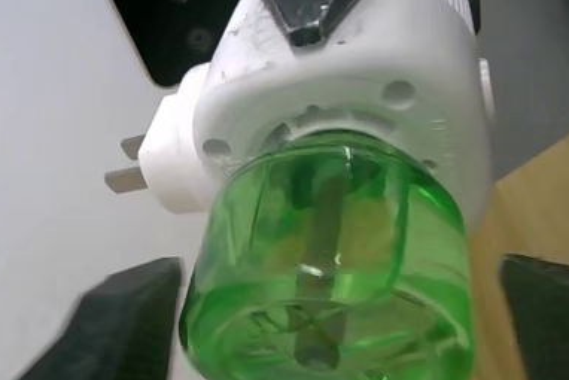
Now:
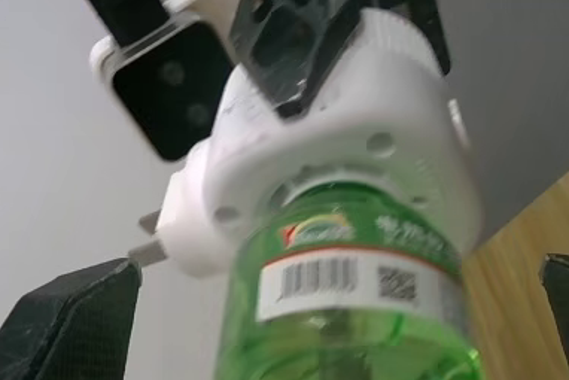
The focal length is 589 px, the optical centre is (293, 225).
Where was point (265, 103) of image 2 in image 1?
moved
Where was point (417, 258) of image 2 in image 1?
moved
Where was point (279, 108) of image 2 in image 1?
moved
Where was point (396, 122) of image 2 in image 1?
moved
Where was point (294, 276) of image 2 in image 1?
moved
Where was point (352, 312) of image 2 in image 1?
moved
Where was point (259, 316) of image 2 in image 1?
moved
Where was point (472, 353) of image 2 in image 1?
moved
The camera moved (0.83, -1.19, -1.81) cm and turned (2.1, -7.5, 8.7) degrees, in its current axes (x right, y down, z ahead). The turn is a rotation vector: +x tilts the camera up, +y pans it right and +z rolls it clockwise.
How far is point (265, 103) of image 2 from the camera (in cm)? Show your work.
In image 1: it moved, so can't triangulate
Estimated depth: about 11.2 cm
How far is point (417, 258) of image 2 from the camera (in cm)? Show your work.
In image 1: it moved, so can't triangulate
Estimated depth: about 9.3 cm
